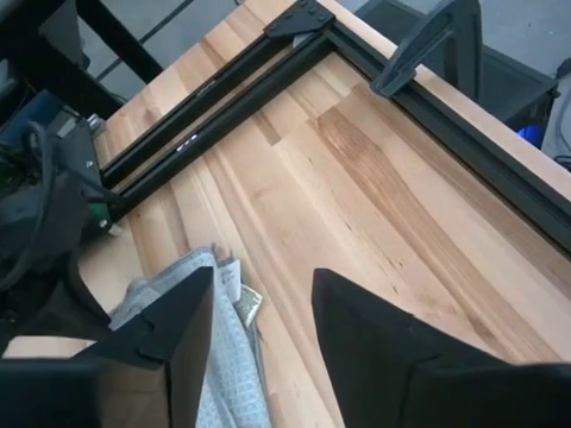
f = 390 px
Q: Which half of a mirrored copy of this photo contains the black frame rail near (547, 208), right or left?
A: left
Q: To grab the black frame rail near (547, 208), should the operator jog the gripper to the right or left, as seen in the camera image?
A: right
